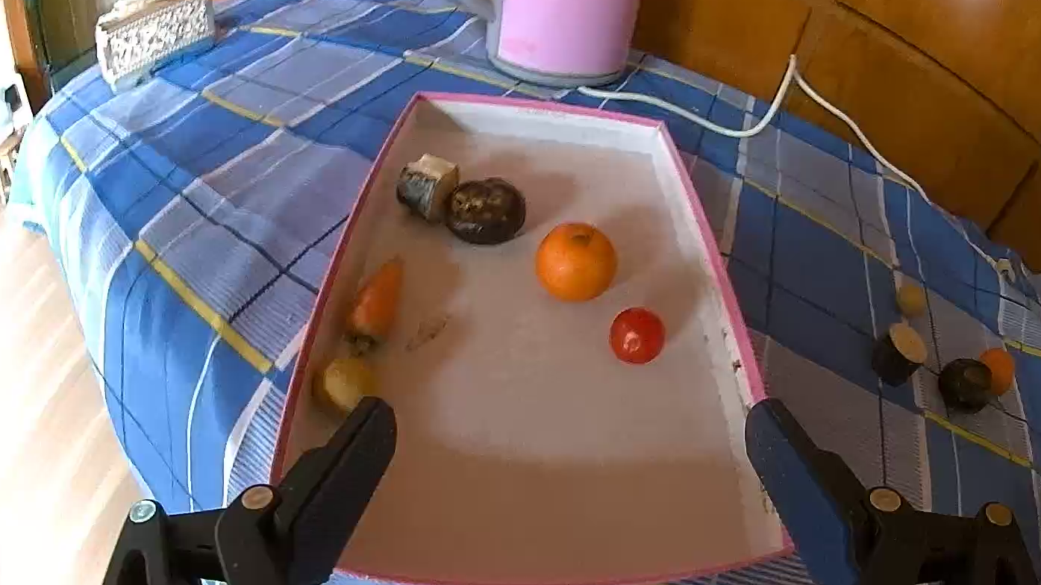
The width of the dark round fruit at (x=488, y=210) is 42 millimetres.
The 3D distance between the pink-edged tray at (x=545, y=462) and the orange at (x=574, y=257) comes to 91 millimetres.
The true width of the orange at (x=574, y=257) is 38 millimetres.
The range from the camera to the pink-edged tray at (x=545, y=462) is 171 millimetres.
